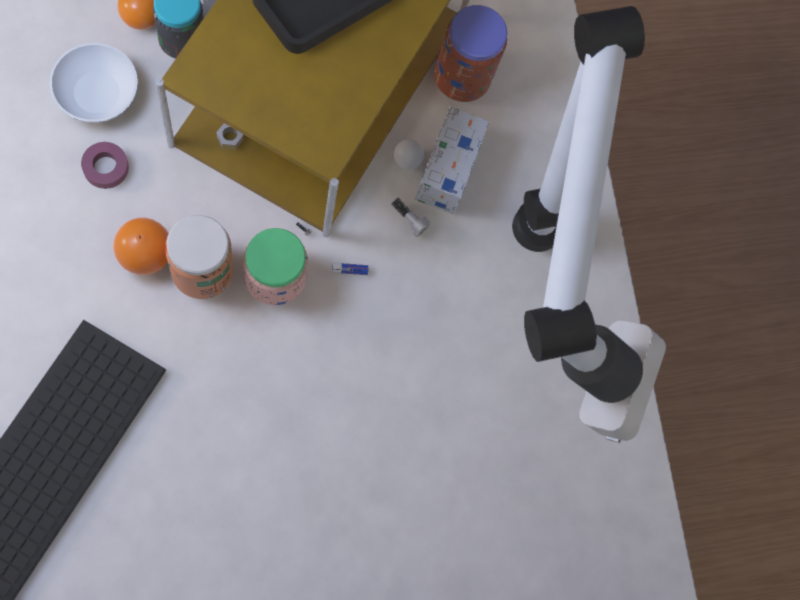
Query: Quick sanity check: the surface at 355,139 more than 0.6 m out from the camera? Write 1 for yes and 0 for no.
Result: 1
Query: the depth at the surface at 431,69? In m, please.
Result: 1.78 m.
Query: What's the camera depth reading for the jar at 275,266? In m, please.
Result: 1.57 m.
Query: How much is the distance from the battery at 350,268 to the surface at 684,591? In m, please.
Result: 0.63 m.
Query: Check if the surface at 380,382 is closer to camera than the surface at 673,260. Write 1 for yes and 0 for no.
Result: 1
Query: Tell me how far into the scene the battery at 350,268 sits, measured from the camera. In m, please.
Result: 1.67 m.
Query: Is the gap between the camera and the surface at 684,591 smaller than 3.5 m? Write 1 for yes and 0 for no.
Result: 1
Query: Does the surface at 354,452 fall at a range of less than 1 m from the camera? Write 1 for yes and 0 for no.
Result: 0
